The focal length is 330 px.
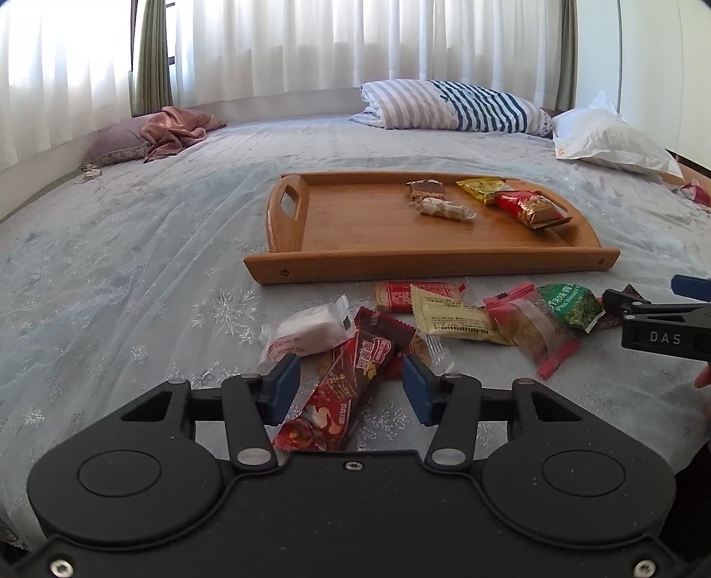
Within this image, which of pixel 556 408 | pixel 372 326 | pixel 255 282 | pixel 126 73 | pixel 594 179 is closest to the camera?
pixel 556 408

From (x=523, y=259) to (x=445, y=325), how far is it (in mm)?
132

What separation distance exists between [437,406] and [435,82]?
1.631 metres

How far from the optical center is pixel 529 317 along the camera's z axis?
0.636ft

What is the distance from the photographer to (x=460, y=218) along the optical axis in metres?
0.363

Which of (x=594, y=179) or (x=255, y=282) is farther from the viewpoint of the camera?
(x=594, y=179)

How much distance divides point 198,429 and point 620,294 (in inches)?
11.43

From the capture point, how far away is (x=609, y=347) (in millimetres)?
193

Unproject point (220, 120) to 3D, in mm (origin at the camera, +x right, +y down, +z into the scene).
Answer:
(-722, -860, 1530)

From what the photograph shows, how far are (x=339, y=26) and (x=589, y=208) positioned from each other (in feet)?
5.084

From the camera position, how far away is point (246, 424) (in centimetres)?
7.2

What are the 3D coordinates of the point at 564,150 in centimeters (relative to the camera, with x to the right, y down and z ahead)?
(73.0, -45.5, 92.4)

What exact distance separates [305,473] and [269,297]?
21.2 centimetres

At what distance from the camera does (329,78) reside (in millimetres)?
1484

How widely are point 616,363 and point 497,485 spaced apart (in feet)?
0.685

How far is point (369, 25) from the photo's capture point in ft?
4.384

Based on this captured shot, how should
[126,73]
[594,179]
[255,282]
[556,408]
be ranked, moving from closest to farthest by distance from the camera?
[556,408]
[255,282]
[594,179]
[126,73]

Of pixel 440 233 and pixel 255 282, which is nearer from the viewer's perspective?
pixel 255 282

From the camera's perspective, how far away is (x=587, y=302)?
0.196 m

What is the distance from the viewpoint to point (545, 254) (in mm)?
275

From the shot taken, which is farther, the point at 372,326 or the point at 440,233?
the point at 440,233

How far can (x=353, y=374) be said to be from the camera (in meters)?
0.168

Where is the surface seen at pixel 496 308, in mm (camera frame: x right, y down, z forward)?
(97, 19, 214)
